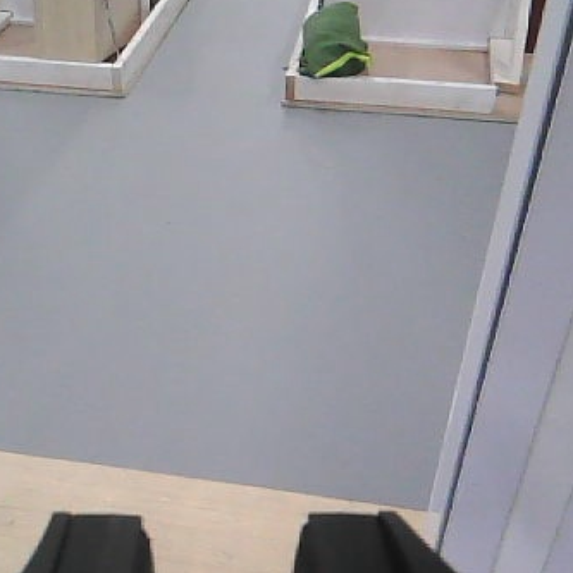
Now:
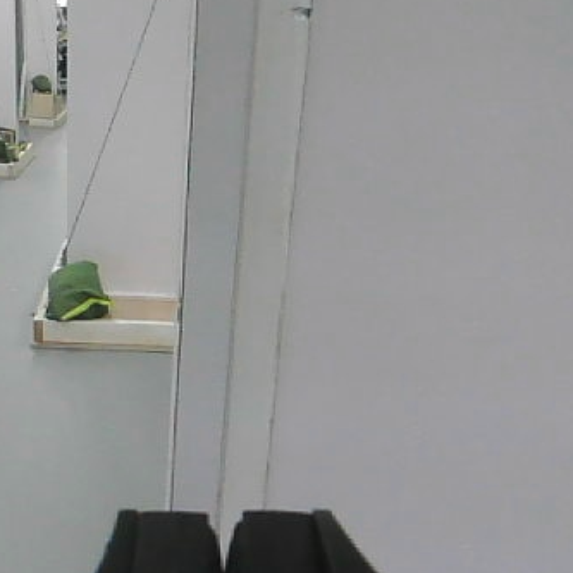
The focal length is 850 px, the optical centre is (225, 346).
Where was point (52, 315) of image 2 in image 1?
[305, 71]
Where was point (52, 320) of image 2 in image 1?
[305, 77]
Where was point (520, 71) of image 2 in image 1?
out of view
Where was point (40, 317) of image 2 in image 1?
[292, 72]
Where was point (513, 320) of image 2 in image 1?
out of view
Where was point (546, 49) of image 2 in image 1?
out of view
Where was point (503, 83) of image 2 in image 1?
out of view
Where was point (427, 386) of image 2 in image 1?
out of view
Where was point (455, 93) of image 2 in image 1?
out of view
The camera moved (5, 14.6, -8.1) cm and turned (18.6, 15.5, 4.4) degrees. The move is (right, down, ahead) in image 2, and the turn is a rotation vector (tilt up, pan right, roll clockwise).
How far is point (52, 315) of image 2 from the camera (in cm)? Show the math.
Match in image 1: (305, 71)
Lens distortion: small
With the camera's turn undone = (305, 71) rotated by (-18.6, -15.5, -4.4) degrees = (63, 359)
Shift in y = 359 - 315 = 44 px
Pixels from centre = 359 - 346 = 13 px
Depth = (focal length × move down - pixels from centre × move ahead) / shift = (850 × 14.6 - 13 × (-8.1)) / 44 = (12410 - (-105.3)) / 44 = 12515.3 / 44 = 284.4 cm
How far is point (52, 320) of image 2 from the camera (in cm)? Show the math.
Match in image 1: (305, 77)
Lens distortion: small
With the camera's turn undone = (305, 77) rotated by (-18.6, -15.5, -4.4) degrees = (63, 365)
Shift in y = 365 - 320 = 45 px
Pixels from centre = 365 - 346 = 19 px
Depth = (focal length × move down - pixels from centre × move ahead) / shift = (850 × 14.6 - 19 × (-8.1)) / 45 = (12410 - (-153.9)) / 45 = 12563.9 / 45 = 279.2 cm
